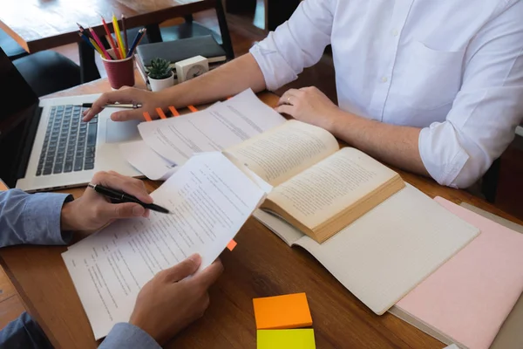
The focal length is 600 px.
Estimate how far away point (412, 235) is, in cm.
88.8
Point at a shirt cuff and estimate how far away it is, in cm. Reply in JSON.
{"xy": [45, 219], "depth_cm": 88.6}
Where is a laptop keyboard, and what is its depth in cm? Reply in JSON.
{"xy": [68, 141], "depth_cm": 110.1}
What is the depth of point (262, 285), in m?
0.83
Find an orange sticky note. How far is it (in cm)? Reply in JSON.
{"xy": [282, 311], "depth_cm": 79.9}
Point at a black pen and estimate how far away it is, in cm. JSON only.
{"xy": [125, 197], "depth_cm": 89.0}
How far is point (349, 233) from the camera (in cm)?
89.1
